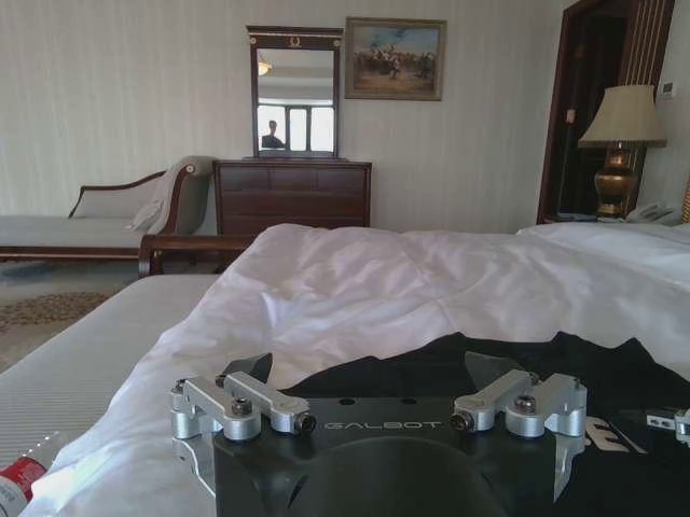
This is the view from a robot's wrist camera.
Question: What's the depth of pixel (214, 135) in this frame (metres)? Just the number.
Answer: 3.48

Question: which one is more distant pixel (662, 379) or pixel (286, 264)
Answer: pixel (286, 264)

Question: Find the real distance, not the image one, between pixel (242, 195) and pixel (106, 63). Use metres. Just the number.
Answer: 1.55

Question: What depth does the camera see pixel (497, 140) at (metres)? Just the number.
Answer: 3.64

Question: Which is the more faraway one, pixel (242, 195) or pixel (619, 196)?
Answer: pixel (242, 195)

